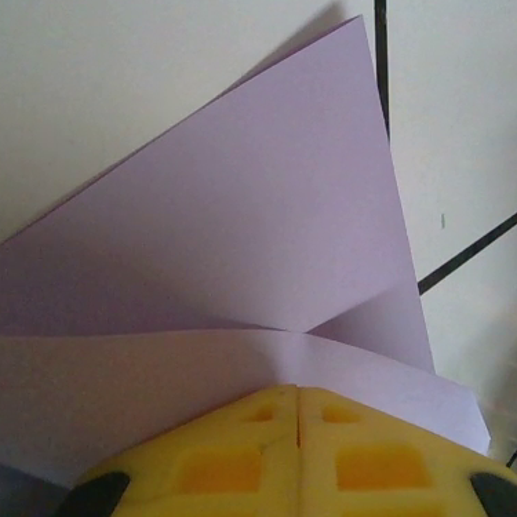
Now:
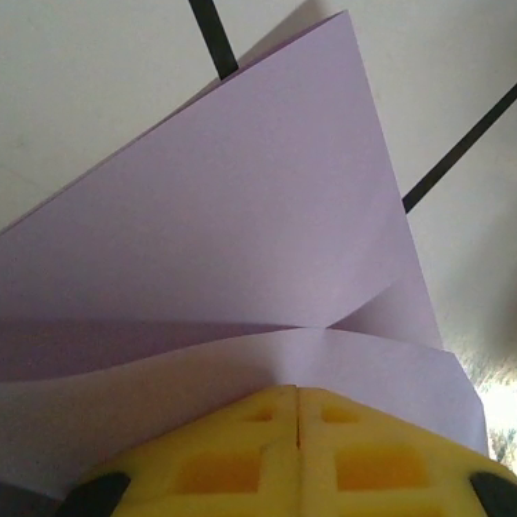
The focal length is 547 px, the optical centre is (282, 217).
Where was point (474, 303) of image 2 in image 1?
[476, 371]
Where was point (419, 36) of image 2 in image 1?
[489, 135]
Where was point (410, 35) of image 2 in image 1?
[484, 132]
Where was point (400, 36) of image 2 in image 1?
[478, 130]
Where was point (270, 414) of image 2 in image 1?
on the gripper
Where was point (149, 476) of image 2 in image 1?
on the gripper
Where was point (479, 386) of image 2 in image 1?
hidden
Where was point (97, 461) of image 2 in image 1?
on the gripper
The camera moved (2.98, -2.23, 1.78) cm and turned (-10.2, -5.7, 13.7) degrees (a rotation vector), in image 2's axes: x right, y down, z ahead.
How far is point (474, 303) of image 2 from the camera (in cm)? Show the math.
Same point in image 1: (476, 371)
Lens distortion: small
Corrected for the turn = (476, 371) rotated by (10.2, 5.7, -13.7) degrees = (554, 218)
Disparity in y = 218 - 303 = -85 px
Pixels from centre = 218 - 217 = 1 px
Depth = (focal length × move down - pixels from centre × move ahead) / disparity = (547 × (-2.23) - 1 × 1.78) / (-85) = (-1219.81 - 1.78) / (-85) = -1221.59 / (-85) = 14.4 cm
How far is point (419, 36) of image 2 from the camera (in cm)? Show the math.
Same point in image 1: (489, 135)
Lens distortion: small
Corrected for the turn = (489, 135) rotated by (10.2, 5.7, -13.7) degrees = (526, -33)
Disparity in x = 526 - 419 = 107 px
Pixels from centre = 526 - 282 = 244 px
Depth = (focal length × move right - pixels from centre × move ahead) / disparity = (547 × 2.98 - 244 × 1.78) / 107 = (1630.06 - 434.32) / 107 = 1195.74 / 107 = 11.2 cm
